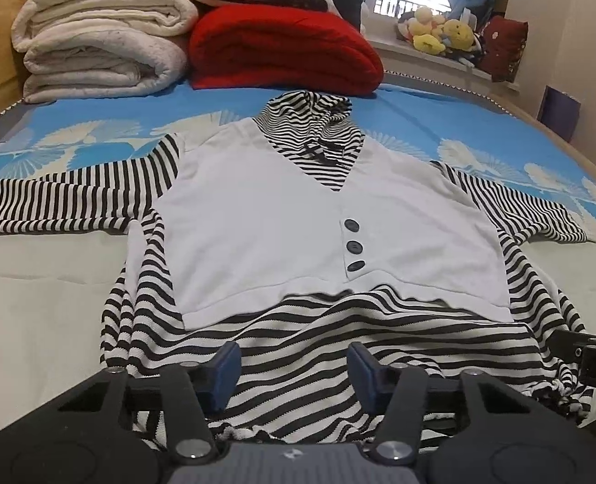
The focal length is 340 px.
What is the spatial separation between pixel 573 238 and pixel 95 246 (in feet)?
2.63

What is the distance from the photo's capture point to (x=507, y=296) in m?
0.37

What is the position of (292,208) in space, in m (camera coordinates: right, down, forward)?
(-0.007, -0.045, 0.456)

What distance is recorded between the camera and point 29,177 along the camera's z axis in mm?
465

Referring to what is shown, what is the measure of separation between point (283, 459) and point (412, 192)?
0.53 m

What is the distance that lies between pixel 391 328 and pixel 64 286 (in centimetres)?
33.8

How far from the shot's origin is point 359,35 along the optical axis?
2.890 ft

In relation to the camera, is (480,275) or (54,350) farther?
(480,275)

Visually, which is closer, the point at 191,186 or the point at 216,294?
the point at 216,294

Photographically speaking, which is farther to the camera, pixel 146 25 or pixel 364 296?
pixel 146 25

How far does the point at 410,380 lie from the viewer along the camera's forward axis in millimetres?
86

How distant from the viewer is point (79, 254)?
0.34 m

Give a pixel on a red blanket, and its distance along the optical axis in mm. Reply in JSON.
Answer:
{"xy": [282, 47], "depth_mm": 838}

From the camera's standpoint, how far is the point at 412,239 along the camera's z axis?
1.407ft

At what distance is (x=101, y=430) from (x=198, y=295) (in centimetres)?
26.3

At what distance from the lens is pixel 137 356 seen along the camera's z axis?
22.6cm

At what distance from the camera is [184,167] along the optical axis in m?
0.49

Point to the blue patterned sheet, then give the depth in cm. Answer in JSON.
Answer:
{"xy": [442, 116], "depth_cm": 96.0}

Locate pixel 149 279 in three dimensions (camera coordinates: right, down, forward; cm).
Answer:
(-13.5, 3.3, 29.0)
